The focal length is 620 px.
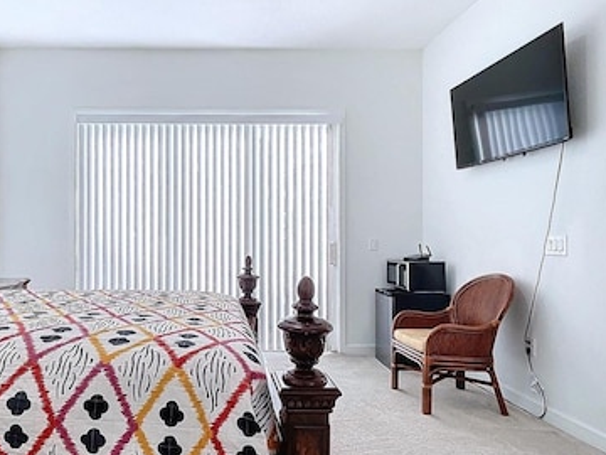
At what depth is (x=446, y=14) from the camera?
16.1ft

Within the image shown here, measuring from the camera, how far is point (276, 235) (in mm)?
5619

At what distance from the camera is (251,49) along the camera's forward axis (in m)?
5.43

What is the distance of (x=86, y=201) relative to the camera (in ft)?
17.4

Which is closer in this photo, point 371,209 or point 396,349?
point 396,349

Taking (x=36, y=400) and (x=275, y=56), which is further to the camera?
(x=275, y=56)

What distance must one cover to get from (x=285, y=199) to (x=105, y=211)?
1.63 m

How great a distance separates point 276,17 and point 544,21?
1820 millimetres

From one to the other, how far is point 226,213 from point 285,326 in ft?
13.3

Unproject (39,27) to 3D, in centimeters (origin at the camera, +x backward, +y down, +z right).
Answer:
(-463, -158, -207)

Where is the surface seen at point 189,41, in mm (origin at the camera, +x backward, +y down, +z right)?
(-5136, -1569, -966)

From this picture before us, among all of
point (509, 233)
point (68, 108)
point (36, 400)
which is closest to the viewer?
point (36, 400)

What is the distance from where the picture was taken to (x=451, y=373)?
13.5 feet

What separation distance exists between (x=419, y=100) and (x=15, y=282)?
12.5ft

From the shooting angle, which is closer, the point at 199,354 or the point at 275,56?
the point at 199,354

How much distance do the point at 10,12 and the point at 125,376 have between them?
3.84 m

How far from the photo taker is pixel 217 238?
5.52 meters

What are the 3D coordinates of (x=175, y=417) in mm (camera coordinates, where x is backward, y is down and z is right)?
(-1460, 461, -310)

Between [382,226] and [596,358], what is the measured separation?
2.54 m

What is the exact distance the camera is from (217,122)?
545 cm

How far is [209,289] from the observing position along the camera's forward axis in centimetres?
546

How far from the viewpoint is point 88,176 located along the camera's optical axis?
5.30 m

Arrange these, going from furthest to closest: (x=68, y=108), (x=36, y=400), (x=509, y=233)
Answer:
(x=68, y=108)
(x=509, y=233)
(x=36, y=400)
